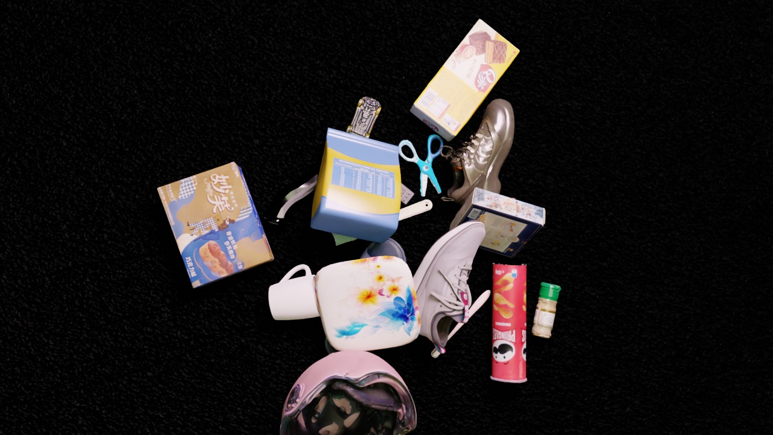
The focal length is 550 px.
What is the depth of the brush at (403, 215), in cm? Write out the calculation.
Edge pixels: (334, 240), (432, 203)
Actual size parallel to the image plane ≈ 21.5 cm
Size in the image = sqrt((432 - 334)^2 + (240 - 203)^2) = 105 px
Depth = focal length * actual size / size in the image = 550 * 21.5 / 105 = 112.6 cm
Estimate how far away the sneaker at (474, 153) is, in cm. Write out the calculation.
Edge pixels: (488, 105), (463, 202)
Actual size parallel to the image plane ≈ 20.4 cm
Size in the image = sqrt((488 - 463)^2 + (202 - 105)^2) = 100 px
Depth = focal length * actual size / size in the image = 550 * 20.4 / 100 = 112.2 cm
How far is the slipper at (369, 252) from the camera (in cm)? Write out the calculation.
Edge pixels: (401, 246), (325, 344)
Actual size parallel to the image plane ≈ 24.4 cm
Size in the image = sqrt((401 - 325)^2 + (344 - 246)^2) = 124 px
Depth = focal length * actual size / size in the image = 550 * 24.4 / 124 = 108.2 cm
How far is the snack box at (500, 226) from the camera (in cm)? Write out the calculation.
Edge pixels: (459, 208), (535, 233)
Actual size parallel to the image plane ≈ 15.7 cm
Size in the image = sqrt((535 - 459)^2 + (233 - 208)^2) = 80 px
Depth = focal length * actual size / size in the image = 550 * 15.7 / 80 = 107.9 cm
